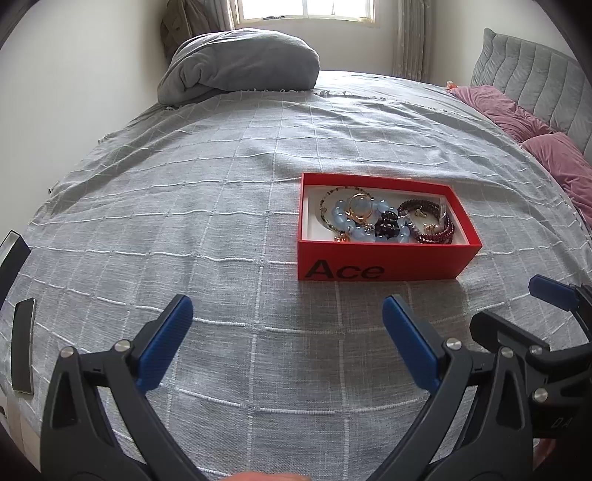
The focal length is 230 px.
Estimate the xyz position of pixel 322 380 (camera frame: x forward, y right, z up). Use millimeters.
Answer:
(148, 28, -114)

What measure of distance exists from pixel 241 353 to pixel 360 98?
76.2 cm

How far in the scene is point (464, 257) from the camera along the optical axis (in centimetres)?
16.6

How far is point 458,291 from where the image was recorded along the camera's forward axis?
0.181 m

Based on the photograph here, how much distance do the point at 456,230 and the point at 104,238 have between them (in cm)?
45.4

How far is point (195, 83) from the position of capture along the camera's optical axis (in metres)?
0.588

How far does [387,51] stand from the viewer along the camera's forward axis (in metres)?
1.570

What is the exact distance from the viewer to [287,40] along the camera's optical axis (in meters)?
0.608

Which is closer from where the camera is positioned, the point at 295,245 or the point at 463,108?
the point at 295,245

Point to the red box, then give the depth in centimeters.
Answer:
[377,263], 18.0 centimeters

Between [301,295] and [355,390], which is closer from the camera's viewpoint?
[355,390]

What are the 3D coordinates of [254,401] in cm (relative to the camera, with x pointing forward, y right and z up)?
(13.7, -2.4, -12.8)

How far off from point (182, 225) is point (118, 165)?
0.300 metres

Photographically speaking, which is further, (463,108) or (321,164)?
(463,108)

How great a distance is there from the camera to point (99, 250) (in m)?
0.245

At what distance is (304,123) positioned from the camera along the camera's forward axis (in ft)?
1.502

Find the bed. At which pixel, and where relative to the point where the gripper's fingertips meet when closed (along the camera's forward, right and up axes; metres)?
[207, 207], offset (0.154, -0.103, 0.068)

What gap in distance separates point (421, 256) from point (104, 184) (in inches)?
21.92

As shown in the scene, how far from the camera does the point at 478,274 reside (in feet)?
0.621
